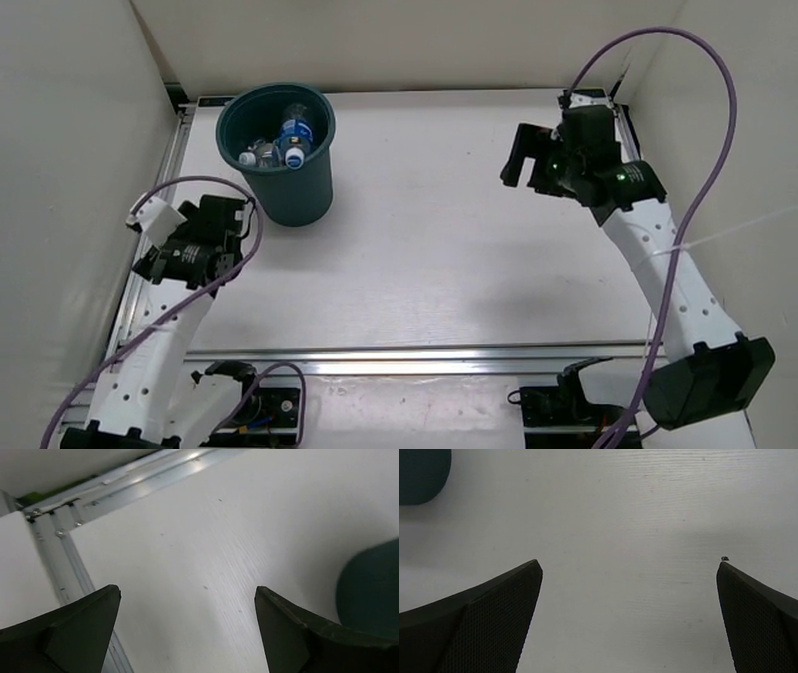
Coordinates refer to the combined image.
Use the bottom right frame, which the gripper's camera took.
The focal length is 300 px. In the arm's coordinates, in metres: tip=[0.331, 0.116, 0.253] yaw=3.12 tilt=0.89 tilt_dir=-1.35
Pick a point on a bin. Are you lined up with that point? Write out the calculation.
Bin: at (420, 451)
Where the gripper would land, going straight down: (688, 543)
Offset right in the picture ≈ -0.374 m
Offset up in the picture ≈ 0.126 m
Picture right, in the arm's axes = (cos(yaw), sin(yaw)) = (cos(3.12), sin(3.12)) = (-1.000, 0.022)
Picture up, in the arm's axes = (-sin(yaw), cos(yaw)) = (-0.022, -1.000)
Move = offset right · picture right + offset up · picture up = -0.374 · (-1.000, 0.022) + 0.126 · (-0.022, -1.000) = (0.371, -0.134) m
Goal = tip + move = (0.331, 0.116) + (0.371, -0.134) = (0.702, -0.018) m
Distance to move = √(0.371² + (-0.134)²) = 0.394 m
Lined up (within 0.02 m)? 0.394 ≥ 0.02, so no
